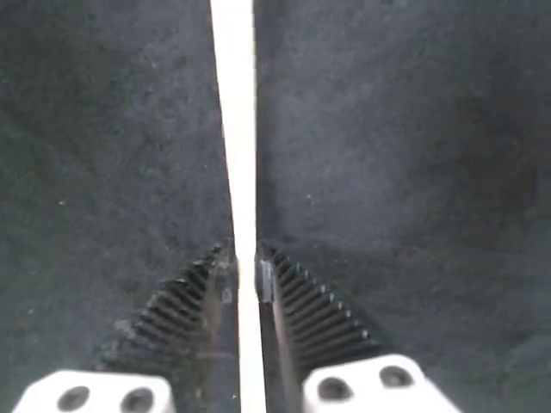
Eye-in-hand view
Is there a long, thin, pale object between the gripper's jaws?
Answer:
Yes, there is.
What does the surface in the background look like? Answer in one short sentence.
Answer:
It is a dark, nearly black surface with a few small specks.
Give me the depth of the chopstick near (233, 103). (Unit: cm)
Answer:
10.9 centimetres, roughly.
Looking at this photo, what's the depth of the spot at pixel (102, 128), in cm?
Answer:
Looks like 11.1 centimetres.
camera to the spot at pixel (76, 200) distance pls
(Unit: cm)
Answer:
The spot at pixel (76, 200) sits about 12.0 centimetres away.
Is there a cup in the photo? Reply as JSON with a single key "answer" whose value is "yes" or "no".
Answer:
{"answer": "no"}
